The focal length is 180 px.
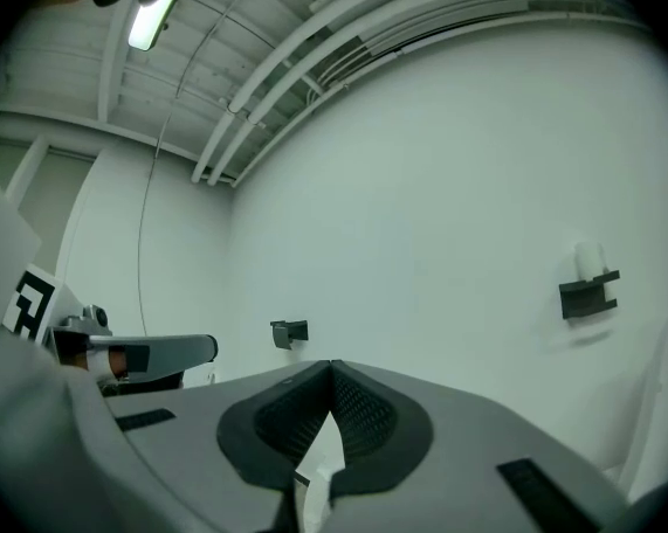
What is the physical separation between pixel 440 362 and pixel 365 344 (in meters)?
0.280

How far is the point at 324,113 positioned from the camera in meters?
1.072

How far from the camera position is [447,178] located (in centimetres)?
54.7

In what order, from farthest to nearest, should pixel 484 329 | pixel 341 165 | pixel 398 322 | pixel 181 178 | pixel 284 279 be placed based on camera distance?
pixel 181 178 > pixel 284 279 > pixel 341 165 > pixel 398 322 > pixel 484 329

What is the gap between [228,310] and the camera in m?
1.488

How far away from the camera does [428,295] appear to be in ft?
1.782

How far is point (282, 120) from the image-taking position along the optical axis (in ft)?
4.788

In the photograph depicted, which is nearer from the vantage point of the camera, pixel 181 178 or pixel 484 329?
pixel 484 329

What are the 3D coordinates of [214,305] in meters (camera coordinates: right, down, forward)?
(-1.156, 0.375, 1.498)

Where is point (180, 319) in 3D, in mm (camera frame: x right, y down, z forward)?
(-1346, 460, 1224)

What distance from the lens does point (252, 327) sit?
3.866 feet

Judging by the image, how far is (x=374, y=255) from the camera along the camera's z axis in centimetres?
68.8

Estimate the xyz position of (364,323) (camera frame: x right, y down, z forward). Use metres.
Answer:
(0.120, 0.223, 0.668)

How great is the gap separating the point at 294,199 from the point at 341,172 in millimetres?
369

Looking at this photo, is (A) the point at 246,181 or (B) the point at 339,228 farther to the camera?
(A) the point at 246,181

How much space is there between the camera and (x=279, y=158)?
1.346 metres

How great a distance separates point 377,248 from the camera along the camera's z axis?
0.687 meters

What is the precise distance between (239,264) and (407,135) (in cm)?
152.4

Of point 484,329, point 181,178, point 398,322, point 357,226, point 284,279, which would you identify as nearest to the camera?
point 484,329

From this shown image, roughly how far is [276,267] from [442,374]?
1007mm

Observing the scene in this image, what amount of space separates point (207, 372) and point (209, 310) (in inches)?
22.97

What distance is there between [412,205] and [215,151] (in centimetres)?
215.0
